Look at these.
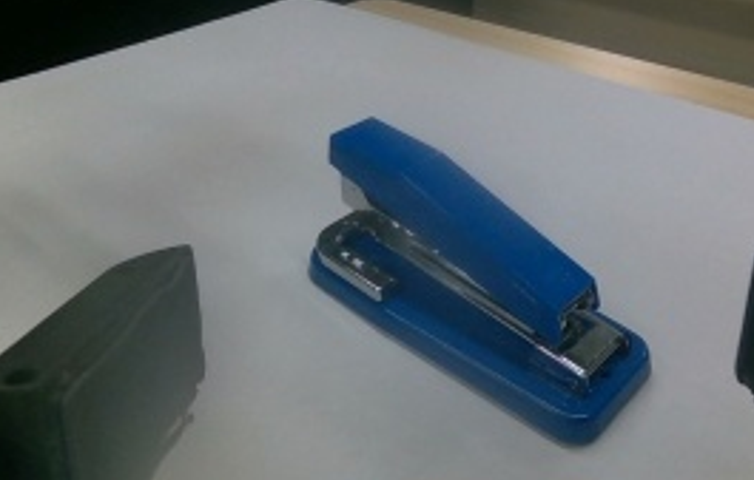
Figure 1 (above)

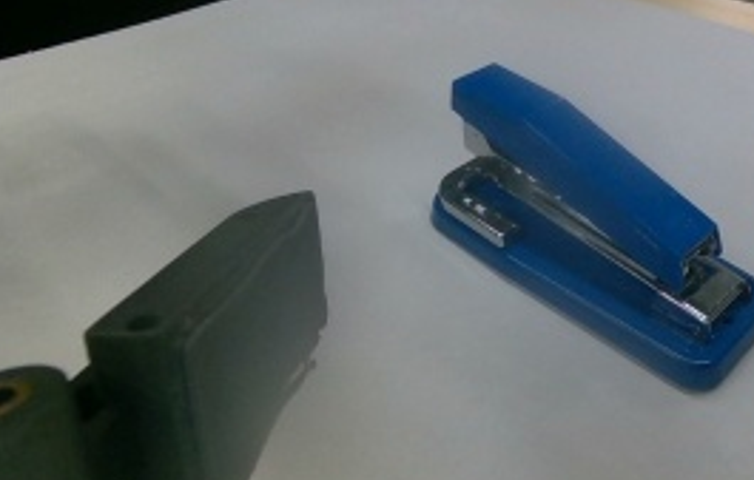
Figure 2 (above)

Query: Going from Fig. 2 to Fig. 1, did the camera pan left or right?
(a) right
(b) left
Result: (a) right
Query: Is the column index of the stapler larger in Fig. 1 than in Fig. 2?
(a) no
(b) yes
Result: (a) no
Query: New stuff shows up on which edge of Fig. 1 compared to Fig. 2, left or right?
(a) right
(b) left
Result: (a) right
